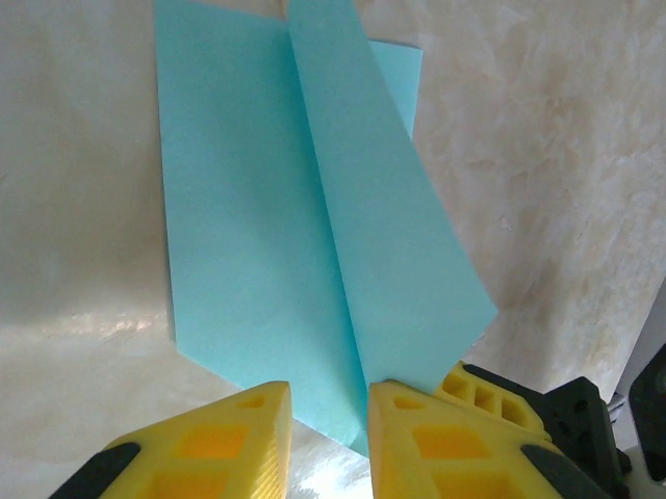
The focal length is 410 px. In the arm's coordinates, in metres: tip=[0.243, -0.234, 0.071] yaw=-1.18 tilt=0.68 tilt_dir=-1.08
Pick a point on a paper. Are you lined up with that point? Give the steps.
Paper: pixel (262, 312)
Where the gripper would land if it went straight down: (219, 304)
Gap right in the picture ≈ 0.016 m
Gap up in the picture ≈ -0.009 m
Picture right, in the arm's axes = (cos(yaw), sin(yaw)) = (cos(-1.18), sin(-1.18)) = (0.381, -0.925)
Picture up, in the arm's axes = (-sin(yaw), cos(yaw)) = (0.925, 0.381)
Move = gap right × picture right + gap up × picture up = 0.016 × (0.381, -0.925) + (-0.009) × (0.925, 0.381) = (-0.002, -0.018) m
Target = tip + move = (0.243, -0.234) + (-0.002, -0.018) = (0.241, -0.252) m
Distance to move = √((-0.002)² + (-0.018)²) = 0.018 m
Lined up (within 0.02 m)? 0.018 < 0.02, so yes
